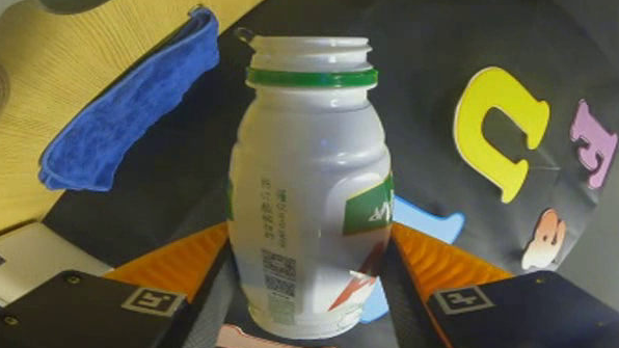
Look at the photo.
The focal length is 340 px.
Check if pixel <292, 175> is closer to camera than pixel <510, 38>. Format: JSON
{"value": true}

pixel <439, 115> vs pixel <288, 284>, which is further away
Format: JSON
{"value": "pixel <439, 115>"}

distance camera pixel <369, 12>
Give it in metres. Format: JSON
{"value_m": 0.599}

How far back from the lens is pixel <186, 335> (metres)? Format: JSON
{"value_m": 0.074}

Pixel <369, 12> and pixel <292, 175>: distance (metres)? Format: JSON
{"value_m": 0.631}

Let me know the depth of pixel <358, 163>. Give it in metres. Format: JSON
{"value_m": 0.098}

